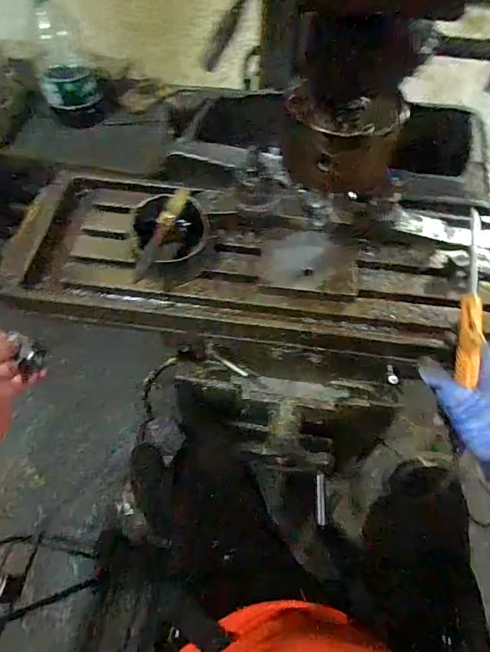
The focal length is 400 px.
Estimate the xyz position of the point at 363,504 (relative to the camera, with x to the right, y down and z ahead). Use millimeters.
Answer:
(180, 272, 606)

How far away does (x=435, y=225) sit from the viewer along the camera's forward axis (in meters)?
0.543

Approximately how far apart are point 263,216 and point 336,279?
136 mm

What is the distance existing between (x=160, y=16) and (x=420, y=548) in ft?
5.303

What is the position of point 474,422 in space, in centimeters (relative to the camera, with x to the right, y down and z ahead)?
(21.5, 9.0, 37.2)

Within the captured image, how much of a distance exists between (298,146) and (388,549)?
22.76 inches

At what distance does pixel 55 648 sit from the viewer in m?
1.056

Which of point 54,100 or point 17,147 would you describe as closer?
point 54,100

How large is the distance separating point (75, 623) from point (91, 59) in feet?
5.503

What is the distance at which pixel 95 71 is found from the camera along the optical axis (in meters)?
1.329

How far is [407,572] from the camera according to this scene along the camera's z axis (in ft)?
1.817

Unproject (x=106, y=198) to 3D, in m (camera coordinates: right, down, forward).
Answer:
(-0.217, -0.200, 0.634)

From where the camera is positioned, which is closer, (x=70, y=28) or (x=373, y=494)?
(x=373, y=494)

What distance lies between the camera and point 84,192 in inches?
24.91

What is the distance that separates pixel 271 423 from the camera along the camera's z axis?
2.125ft

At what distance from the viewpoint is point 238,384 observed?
2.154 feet

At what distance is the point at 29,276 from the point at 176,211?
0.231m

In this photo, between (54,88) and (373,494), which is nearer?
(373,494)

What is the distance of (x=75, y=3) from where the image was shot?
118.7 cm

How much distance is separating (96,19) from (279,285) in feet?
4.088

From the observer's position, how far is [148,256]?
507mm

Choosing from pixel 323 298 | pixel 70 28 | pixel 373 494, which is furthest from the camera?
pixel 70 28

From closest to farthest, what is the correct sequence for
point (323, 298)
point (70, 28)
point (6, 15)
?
point (323, 298)
point (70, 28)
point (6, 15)
